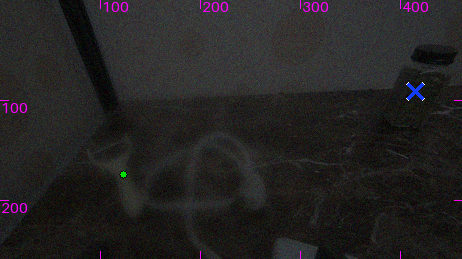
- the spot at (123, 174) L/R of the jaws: left
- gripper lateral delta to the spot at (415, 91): right: 11.4 inches
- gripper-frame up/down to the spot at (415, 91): up: 0.3 inches
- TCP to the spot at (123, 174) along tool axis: 6.6 inches
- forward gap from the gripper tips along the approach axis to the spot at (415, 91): 8.7 inches
